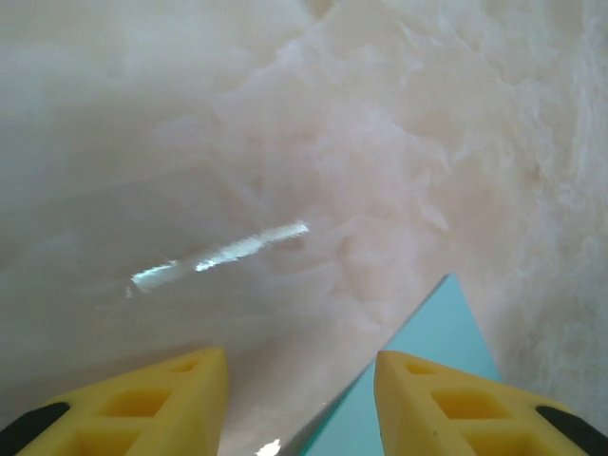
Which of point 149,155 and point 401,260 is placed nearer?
point 149,155

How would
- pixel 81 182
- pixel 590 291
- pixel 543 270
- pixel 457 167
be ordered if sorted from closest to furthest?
pixel 81 182 → pixel 457 167 → pixel 543 270 → pixel 590 291

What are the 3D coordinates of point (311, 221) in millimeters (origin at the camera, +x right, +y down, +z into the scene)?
(4, -3, 113)

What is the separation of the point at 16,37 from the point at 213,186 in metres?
0.05

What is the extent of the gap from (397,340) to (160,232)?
88 mm

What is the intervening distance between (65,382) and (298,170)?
3.07 inches

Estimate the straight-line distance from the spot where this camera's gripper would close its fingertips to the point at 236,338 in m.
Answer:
0.02

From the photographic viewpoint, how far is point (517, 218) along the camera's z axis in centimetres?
17.8

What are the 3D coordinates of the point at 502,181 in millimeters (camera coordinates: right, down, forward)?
(95, -23, 173)

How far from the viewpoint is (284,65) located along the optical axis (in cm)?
11.2

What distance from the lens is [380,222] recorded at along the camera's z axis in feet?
0.42

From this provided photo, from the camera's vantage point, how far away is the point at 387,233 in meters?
0.13

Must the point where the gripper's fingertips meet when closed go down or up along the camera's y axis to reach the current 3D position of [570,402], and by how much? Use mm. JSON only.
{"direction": "down", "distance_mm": 56}

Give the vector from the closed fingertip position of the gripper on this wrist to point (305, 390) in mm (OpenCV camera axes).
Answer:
(1, 12, 15)

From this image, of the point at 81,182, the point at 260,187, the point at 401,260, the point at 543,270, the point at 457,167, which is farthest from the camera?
the point at 543,270

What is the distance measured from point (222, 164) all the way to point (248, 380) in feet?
0.19

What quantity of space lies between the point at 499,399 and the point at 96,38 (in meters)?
0.11

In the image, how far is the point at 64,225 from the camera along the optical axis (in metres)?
0.08

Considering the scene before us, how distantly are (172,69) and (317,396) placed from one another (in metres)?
0.10

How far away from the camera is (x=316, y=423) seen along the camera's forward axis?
11.0cm

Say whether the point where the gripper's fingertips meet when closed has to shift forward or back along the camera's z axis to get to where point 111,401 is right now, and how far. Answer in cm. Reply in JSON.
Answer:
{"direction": "back", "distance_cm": 2.6}

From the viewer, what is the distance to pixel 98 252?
0.08 meters

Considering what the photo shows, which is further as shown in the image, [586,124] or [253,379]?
[586,124]

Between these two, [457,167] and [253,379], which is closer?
[253,379]

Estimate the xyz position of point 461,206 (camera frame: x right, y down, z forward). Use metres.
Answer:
(0.068, -0.010, 0.155)

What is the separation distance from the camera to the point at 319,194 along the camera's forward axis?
0.380ft

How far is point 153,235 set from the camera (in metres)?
0.09
